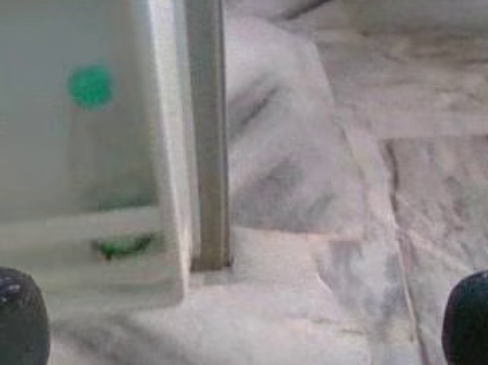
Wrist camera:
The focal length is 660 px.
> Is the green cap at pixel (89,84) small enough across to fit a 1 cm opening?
No
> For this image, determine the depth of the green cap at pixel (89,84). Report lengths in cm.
45.1
